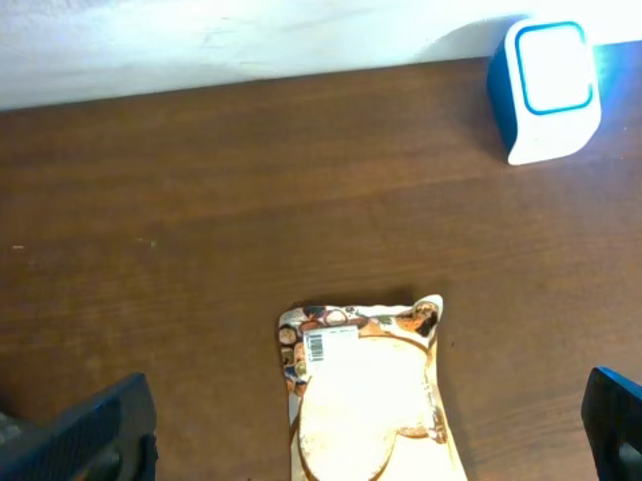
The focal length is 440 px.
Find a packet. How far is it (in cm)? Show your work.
Pixel: (365, 412)
Endpoints: (290, 402), (437, 387)
Size in the image = sqrt((437 - 290)^2 + (402 - 387)^2) = 148 px
Actual size ≈ 13.2 cm
Depth = focal length * actual size / size in the image = 440 * 13.2 / 148 = 39.2 cm
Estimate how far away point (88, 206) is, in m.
0.431
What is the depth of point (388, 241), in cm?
44.3
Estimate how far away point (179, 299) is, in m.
0.413
